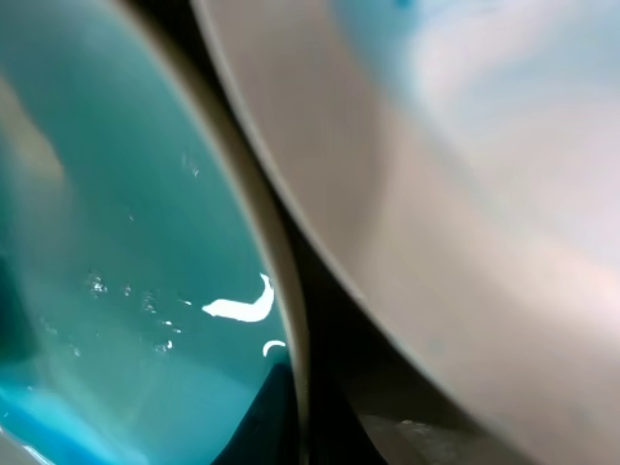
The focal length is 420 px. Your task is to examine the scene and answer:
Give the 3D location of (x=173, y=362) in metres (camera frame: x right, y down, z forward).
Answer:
(-0.036, 0.034, 0.110)

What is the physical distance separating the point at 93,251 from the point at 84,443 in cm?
7.5

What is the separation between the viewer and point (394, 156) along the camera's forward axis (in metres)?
0.069

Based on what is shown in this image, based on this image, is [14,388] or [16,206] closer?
[16,206]

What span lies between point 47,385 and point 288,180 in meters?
0.120

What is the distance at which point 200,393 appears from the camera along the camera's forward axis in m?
0.109

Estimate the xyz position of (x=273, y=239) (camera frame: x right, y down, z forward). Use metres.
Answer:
(-0.008, 0.001, 0.085)

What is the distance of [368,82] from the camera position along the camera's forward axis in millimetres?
66

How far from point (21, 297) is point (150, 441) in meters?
0.060

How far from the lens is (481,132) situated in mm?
62

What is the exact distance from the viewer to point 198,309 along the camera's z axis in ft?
0.326

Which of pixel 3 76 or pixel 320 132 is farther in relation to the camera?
pixel 3 76

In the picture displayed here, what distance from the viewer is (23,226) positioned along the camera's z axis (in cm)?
11.5

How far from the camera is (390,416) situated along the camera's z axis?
3.58 inches

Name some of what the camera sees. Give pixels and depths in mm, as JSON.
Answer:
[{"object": "flooded plate", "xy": [124, 258], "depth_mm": 104}]

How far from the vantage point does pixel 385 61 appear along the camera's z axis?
64 mm

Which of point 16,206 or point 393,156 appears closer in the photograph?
point 393,156

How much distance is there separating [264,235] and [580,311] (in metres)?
0.056
